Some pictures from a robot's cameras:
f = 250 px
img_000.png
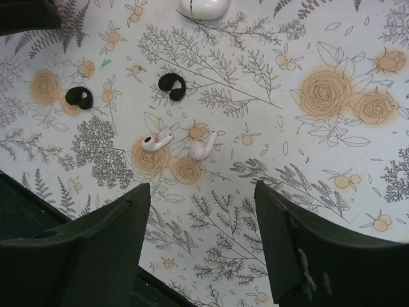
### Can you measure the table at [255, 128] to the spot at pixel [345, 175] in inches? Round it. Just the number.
3

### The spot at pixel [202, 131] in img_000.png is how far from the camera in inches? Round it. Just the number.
9

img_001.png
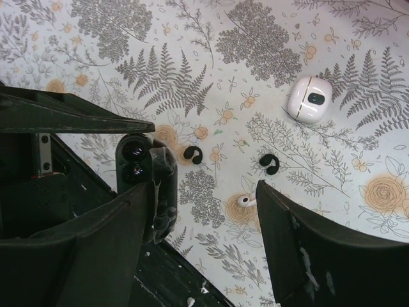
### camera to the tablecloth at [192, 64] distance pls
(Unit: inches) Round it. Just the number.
14

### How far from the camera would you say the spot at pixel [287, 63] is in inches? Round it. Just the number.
13

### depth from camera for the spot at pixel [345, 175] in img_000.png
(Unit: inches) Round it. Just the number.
8

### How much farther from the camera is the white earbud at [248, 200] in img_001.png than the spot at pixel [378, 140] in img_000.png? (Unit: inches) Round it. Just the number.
4

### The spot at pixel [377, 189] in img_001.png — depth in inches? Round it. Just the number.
12

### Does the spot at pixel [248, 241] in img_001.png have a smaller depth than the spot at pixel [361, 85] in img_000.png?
No

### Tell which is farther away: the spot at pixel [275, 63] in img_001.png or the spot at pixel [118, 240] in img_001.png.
spot at pixel [275, 63] in img_001.png

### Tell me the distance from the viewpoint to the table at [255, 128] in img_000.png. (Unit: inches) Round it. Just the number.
9

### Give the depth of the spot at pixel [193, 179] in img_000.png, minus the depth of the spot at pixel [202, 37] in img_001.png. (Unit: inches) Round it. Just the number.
-4

